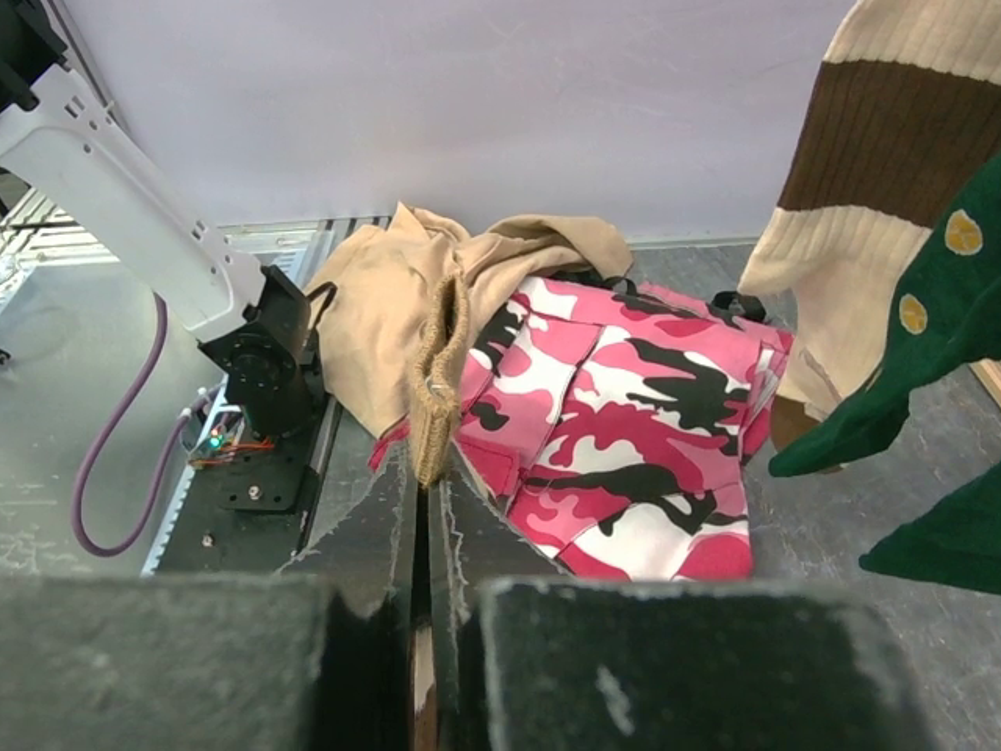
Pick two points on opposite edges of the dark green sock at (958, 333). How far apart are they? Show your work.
Physical size ≈ 4.3 cm
Endpoints: (896, 290), (995, 359)
Size in the image = √((995 - 896)² + (359 - 290)²) = 121 px
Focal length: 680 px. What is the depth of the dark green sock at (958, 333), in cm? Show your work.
Distance = focal length × physical size / size in the image = 680 × 4.3 / 121 = 24.2 cm
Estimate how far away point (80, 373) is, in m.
0.722
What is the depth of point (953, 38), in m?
0.239
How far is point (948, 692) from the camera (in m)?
0.403
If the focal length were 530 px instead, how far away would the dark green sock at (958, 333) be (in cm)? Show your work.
Distance = focal length × physical size / size in the image = 530 × 4.3 / 121 = 18.8 cm
